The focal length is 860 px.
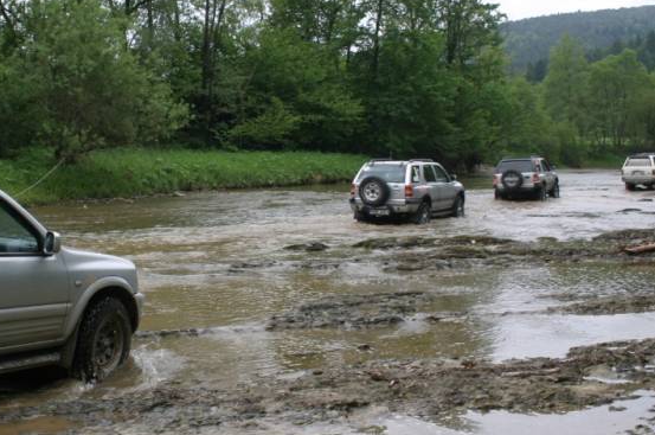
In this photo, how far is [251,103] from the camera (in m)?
54.3

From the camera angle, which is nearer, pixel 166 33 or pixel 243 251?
pixel 243 251

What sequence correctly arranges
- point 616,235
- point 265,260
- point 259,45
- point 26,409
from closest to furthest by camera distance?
point 26,409 → point 265,260 → point 616,235 → point 259,45

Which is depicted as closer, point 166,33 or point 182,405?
point 182,405

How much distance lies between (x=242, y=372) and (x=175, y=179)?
105 ft

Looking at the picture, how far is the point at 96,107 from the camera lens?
32.5 metres

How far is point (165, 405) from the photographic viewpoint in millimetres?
6610

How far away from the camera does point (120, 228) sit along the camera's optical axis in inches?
895

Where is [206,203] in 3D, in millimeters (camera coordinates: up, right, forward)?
(552, -4679, 33089)

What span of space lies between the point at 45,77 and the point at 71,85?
1.02m

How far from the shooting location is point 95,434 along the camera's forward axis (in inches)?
231

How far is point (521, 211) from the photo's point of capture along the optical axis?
28.9 meters

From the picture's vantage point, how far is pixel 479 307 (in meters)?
11.8

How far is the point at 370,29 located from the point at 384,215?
142 feet

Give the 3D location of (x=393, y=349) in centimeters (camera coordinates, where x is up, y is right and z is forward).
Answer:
(-137, 68, 913)

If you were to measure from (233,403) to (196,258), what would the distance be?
9.96 metres

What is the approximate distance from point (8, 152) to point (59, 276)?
96.0ft

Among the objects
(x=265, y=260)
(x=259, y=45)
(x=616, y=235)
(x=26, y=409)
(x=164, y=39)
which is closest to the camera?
(x=26, y=409)

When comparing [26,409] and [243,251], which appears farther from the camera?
[243,251]

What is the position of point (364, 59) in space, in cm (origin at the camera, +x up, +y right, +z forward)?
(1189, 270, 6569)

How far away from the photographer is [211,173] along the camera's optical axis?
4252 centimetres

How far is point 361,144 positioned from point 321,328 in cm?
5380

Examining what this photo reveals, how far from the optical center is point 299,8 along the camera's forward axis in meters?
65.7
